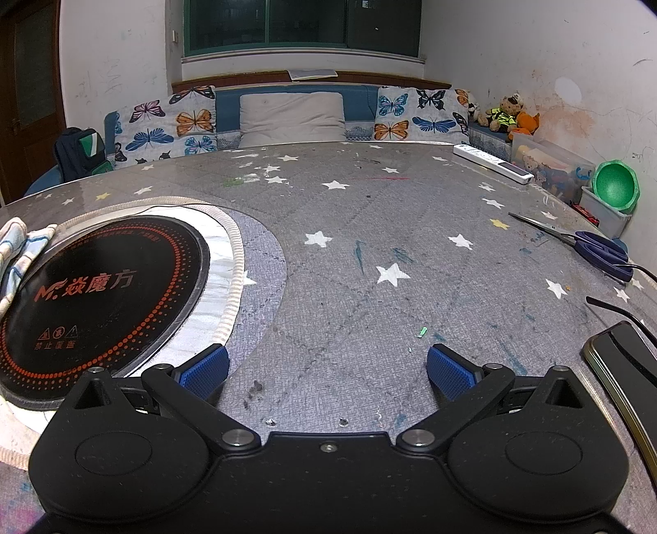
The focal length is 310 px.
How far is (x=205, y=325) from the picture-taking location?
6.72 inches

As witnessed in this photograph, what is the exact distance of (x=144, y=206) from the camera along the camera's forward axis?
30.0 centimetres

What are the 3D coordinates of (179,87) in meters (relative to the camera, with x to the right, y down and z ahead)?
(-0.989, -1.233, 1.582)

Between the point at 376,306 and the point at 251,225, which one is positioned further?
the point at 251,225

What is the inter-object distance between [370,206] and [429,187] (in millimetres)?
103

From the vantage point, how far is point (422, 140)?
5.336 feet

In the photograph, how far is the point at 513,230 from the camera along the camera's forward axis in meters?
0.272

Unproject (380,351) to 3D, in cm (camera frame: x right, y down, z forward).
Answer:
(2.7, 4.1, 15.5)

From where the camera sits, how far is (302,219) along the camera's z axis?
0.882 feet

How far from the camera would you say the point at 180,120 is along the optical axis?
137.5 cm

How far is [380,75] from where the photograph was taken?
1876 millimetres

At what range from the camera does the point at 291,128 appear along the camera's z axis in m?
1.522

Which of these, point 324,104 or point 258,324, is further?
point 324,104

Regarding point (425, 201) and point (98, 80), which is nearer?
point (425, 201)

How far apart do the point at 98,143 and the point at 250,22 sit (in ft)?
5.539

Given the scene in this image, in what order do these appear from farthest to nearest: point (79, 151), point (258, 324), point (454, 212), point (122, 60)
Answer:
point (122, 60), point (79, 151), point (454, 212), point (258, 324)

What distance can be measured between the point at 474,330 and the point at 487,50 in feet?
7.648

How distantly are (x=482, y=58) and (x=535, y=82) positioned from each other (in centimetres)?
53.4

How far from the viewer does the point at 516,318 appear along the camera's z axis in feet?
0.566

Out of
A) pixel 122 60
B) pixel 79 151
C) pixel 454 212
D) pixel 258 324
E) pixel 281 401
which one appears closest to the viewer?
pixel 281 401

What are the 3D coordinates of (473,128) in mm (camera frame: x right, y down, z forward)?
(925, -923, 1644)

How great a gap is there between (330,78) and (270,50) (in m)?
0.668

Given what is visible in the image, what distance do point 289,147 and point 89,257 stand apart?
0.346 m
